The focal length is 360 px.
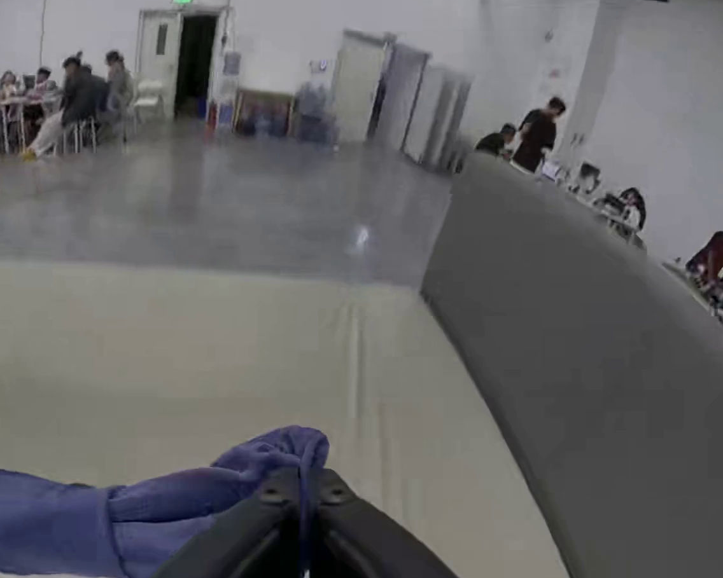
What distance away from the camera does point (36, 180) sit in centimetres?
249.5

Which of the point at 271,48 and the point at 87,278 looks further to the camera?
the point at 271,48

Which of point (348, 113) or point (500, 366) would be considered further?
point (348, 113)

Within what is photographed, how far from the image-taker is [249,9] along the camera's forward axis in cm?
474.4

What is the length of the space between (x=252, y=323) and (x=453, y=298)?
579 mm

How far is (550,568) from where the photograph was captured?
0.516m

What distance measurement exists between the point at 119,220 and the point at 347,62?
5229mm

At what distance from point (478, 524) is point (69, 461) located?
0.774m

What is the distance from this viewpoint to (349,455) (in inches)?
25.63

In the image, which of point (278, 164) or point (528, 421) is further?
point (278, 164)

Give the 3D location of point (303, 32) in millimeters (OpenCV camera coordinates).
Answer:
(-796, -4442, 5220)

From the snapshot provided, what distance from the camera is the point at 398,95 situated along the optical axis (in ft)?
20.725

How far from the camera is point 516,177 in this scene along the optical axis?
0.840 meters

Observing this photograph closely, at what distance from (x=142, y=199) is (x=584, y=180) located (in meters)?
6.362

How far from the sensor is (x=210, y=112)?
5512mm

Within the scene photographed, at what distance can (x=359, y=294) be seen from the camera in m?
1.150

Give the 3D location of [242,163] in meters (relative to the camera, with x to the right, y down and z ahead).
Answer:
(-1.380, -1.535, 4.038)

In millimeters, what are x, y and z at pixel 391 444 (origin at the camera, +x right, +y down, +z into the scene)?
(68, 317, 700)

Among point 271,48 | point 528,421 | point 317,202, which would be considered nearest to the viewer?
point 528,421

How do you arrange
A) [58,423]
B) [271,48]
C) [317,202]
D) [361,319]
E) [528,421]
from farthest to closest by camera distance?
[271,48] → [317,202] → [361,319] → [528,421] → [58,423]

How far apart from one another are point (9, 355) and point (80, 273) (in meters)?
0.376

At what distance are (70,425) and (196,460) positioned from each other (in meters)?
0.264

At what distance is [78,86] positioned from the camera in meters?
2.939
